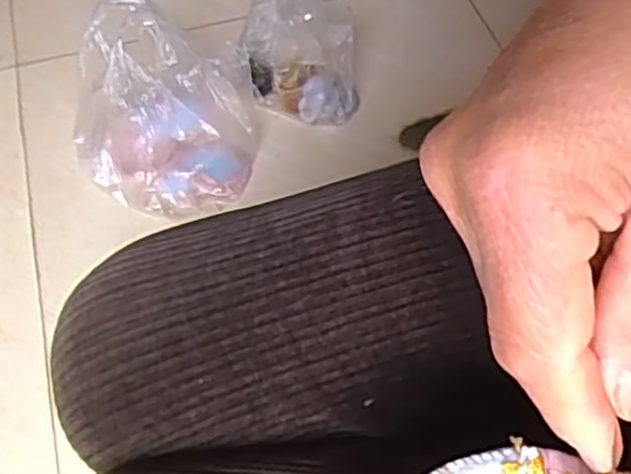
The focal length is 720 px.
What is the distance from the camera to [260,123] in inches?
32.62

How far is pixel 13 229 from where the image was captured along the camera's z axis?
0.759 meters

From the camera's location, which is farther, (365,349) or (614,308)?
(365,349)

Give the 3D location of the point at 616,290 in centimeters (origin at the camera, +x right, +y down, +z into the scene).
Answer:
(6.7, 1.2, 15.8)

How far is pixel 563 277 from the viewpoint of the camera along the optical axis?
146 millimetres

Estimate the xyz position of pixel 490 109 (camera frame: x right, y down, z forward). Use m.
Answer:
(0.038, -0.028, 0.154)

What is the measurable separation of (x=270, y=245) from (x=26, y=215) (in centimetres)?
57.2

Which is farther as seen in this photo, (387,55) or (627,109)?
(387,55)

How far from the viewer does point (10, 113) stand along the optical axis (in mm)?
842

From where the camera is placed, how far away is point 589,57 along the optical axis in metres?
0.148

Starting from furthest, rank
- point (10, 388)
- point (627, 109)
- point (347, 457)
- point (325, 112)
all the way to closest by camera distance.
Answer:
point (325, 112)
point (10, 388)
point (347, 457)
point (627, 109)

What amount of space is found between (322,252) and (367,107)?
1.983 ft

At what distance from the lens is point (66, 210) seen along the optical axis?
0.776 m

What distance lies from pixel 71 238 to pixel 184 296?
530 mm

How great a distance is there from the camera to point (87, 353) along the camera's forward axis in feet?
0.891

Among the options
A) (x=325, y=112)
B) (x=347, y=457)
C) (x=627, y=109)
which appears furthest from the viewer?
(x=325, y=112)

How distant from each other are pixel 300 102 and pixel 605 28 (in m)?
0.707

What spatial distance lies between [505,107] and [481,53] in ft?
2.732

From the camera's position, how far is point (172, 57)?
28.92 inches

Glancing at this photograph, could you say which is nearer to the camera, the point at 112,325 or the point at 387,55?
the point at 112,325

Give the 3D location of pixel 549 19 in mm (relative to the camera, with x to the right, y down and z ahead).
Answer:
(54, -50, 163)

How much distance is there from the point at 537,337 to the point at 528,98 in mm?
50

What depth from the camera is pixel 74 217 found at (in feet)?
2.534
